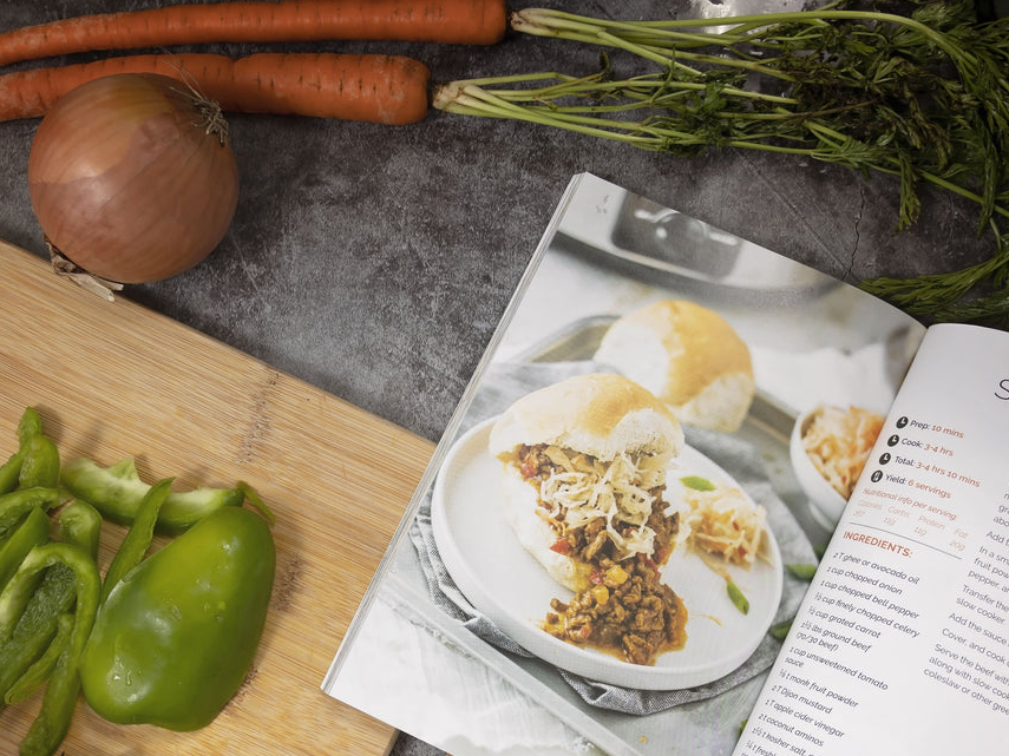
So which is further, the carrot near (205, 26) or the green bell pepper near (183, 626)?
the carrot
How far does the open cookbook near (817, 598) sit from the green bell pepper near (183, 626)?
~22.1 cm
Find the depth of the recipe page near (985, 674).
~38.4 cm
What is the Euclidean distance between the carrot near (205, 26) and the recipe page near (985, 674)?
~37.8 cm
